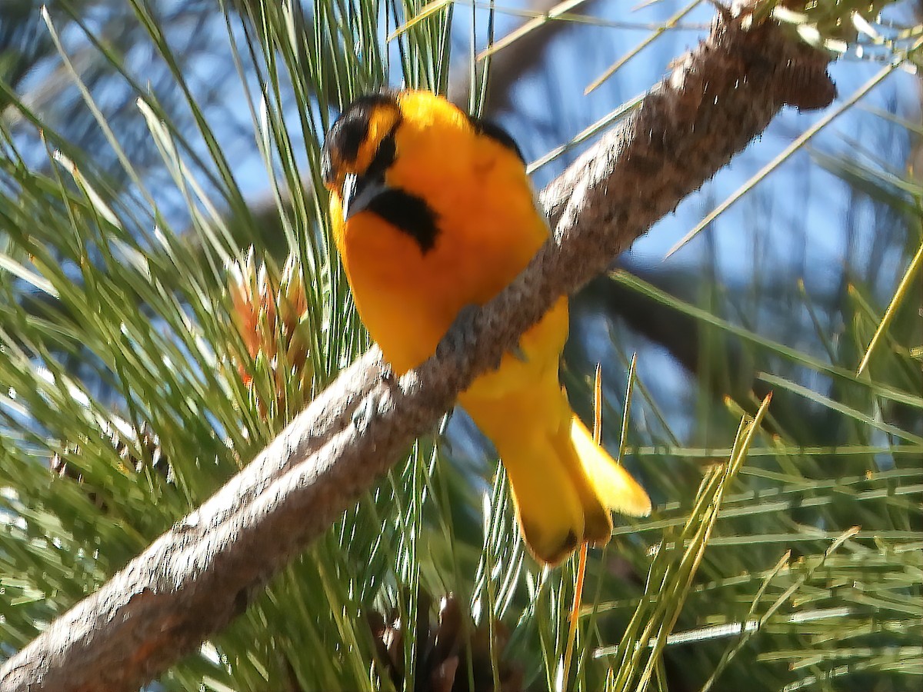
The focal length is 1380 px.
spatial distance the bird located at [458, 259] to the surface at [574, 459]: 93mm
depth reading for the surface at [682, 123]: 294mm
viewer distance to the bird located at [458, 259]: 421mm
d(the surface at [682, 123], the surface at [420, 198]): 150mm
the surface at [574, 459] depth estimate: 473mm
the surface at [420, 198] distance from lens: 432mm
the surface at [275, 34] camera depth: 351mm
